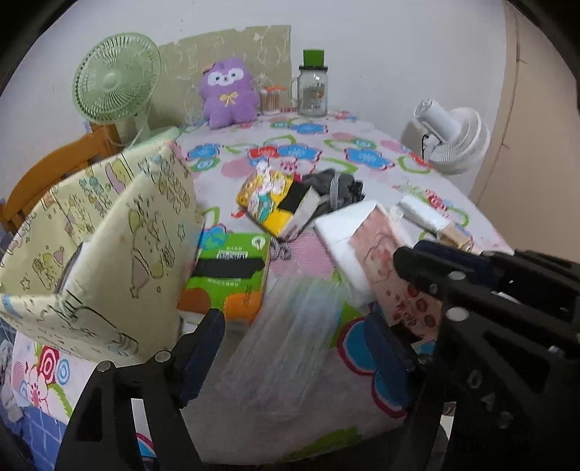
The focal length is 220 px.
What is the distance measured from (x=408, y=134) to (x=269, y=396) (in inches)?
36.79

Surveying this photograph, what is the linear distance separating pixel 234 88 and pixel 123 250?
50.7cm

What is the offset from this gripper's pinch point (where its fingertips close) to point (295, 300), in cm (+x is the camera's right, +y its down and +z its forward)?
(0.2, -0.1, 2.7)

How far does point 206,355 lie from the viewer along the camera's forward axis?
8.3 cm

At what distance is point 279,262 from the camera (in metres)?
0.180

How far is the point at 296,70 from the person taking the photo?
48.5 centimetres

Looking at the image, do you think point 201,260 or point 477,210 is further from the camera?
point 477,210

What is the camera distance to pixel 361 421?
10.0 cm

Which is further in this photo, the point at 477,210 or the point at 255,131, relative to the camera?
the point at 255,131

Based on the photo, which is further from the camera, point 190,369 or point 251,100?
point 251,100

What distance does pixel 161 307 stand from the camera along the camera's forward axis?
0.374 feet

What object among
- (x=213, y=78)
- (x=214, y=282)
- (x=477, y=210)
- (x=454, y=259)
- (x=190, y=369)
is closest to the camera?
(x=190, y=369)

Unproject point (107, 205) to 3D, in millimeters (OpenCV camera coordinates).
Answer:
(-188, -48, 164)

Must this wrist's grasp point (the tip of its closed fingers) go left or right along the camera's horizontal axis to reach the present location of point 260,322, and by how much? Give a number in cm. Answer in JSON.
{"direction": "left", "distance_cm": 2.1}

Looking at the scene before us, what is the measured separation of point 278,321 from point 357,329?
2.13 inches

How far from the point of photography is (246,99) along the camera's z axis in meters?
0.428

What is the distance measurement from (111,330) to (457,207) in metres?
0.358

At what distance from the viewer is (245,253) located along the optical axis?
157 mm

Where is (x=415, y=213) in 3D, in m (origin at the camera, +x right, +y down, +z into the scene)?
(0.125, -0.041, 0.199)

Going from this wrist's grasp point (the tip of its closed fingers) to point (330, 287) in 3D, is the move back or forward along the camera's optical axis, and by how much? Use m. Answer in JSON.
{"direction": "forward", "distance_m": 0.034}

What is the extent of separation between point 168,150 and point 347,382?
20.0cm

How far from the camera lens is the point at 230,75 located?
39.9 cm

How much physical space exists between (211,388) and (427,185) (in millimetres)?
341

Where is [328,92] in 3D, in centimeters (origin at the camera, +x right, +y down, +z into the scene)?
(11.4, -49.7, 55.2)

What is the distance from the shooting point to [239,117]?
0.444 m

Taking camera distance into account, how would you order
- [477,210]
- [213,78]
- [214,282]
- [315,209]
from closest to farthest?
1. [214,282]
2. [315,209]
3. [477,210]
4. [213,78]

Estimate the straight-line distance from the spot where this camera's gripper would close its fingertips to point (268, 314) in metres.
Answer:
0.028
